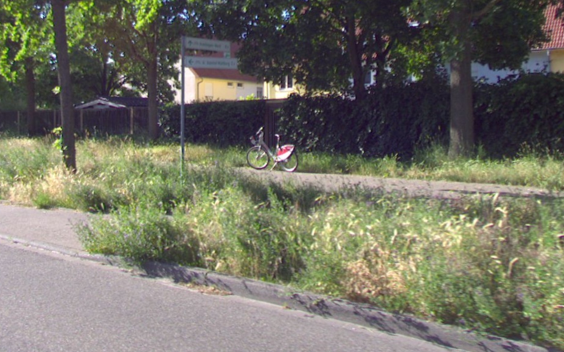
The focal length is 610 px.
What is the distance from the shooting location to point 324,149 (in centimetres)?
2144

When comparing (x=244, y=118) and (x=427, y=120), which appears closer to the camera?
(x=427, y=120)

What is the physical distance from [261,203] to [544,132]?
10741mm

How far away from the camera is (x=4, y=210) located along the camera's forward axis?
10569mm

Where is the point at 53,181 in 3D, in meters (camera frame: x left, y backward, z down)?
(4.56, -11.75, 0.13)

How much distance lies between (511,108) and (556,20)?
2.62m

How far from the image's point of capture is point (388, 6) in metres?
18.3

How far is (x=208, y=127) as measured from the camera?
24552mm

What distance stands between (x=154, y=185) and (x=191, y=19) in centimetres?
1207

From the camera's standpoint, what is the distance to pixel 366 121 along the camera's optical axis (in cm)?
2084

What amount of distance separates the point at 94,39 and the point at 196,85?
1389 inches

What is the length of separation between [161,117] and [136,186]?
1647cm

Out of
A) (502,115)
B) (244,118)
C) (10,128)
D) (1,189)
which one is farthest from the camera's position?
(10,128)

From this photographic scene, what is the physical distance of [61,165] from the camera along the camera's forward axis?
39.4 feet

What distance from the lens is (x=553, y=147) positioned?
1754 centimetres

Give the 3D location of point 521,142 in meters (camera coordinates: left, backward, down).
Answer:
(-6.67, -18.12, -0.98)

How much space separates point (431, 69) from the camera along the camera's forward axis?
79.3 feet

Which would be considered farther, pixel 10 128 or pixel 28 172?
pixel 10 128

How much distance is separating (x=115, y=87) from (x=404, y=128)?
22.3 meters

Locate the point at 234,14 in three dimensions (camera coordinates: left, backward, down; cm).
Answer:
(149, -1858, -489)

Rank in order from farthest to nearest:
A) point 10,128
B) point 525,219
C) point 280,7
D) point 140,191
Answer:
point 10,128, point 280,7, point 140,191, point 525,219

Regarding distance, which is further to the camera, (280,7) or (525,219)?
(280,7)

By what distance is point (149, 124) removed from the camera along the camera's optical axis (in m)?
22.7
